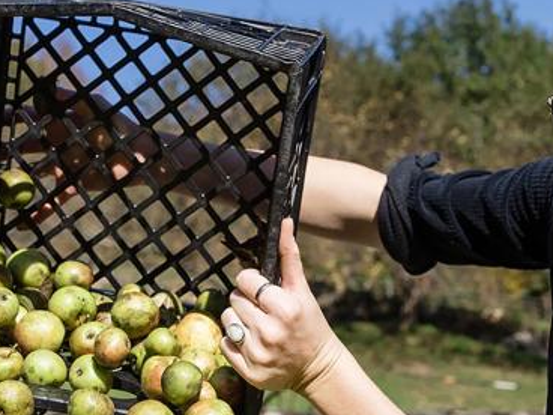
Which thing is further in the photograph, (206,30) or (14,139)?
(14,139)

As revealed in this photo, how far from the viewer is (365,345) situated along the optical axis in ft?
86.1

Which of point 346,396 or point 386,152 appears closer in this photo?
point 346,396

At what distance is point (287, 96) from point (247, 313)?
39 cm

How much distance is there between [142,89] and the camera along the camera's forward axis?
289 centimetres

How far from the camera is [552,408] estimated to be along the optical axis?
8.70 ft

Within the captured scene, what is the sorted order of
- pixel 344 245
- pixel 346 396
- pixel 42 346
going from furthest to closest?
1. pixel 344 245
2. pixel 42 346
3. pixel 346 396

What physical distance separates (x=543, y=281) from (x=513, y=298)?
123 centimetres

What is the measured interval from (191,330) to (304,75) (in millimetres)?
614

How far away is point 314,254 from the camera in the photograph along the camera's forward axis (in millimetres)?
25406

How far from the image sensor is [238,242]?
9.21 ft

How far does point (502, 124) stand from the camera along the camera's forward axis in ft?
97.0

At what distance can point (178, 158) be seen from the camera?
2.96 metres

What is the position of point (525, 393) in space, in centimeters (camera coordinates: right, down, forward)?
(445, 332, 2337)

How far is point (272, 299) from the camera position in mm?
2288

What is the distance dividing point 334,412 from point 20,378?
0.74 meters

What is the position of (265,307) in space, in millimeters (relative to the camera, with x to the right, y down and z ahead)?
(-20, 177, 2315)

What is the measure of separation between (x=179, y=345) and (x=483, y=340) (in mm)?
26636

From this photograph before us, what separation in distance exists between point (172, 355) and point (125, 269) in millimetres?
7362

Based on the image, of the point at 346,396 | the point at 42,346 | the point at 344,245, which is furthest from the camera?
the point at 344,245

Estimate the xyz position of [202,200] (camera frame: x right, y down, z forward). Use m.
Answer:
(-0.16, -0.01, 2.79)

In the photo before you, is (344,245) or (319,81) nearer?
(319,81)

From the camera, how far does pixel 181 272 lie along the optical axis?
287 cm
